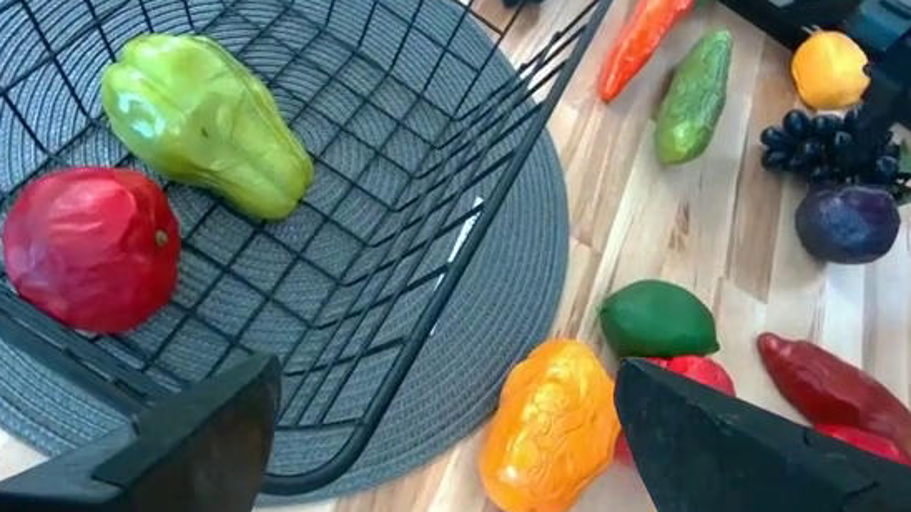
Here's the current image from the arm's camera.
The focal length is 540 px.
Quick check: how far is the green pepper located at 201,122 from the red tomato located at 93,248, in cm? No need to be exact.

7 centimetres.

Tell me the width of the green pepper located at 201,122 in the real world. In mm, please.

63 millimetres.

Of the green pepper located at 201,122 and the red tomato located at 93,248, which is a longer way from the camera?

The green pepper.

